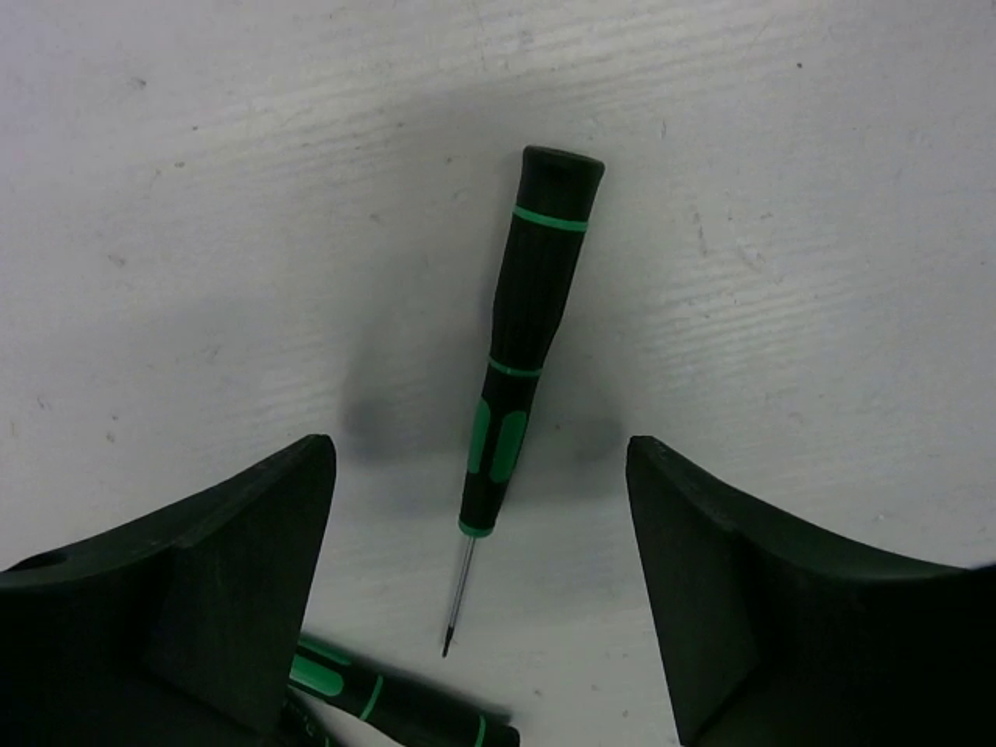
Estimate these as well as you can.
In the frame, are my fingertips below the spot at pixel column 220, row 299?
Yes.

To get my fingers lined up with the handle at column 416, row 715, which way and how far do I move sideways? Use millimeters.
19 millimetres left to line up with the handle at column 416, row 715.

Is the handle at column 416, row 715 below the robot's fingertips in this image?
Yes.

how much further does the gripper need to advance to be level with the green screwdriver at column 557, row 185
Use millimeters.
Around 24 millimetres to go.

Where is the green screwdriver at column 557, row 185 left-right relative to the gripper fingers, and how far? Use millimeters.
Something like 17 millimetres right.

